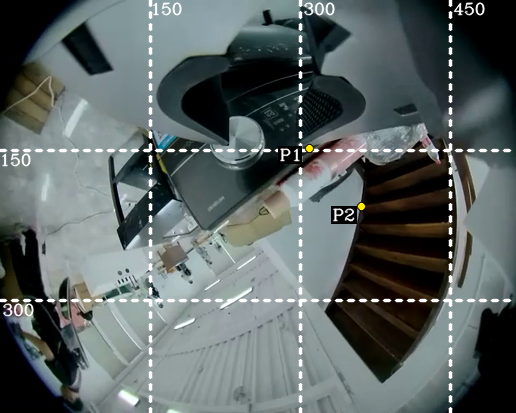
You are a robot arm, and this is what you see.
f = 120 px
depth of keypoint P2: 141 cm.
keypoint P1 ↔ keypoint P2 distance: 188 cm.
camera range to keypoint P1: 14 cm.
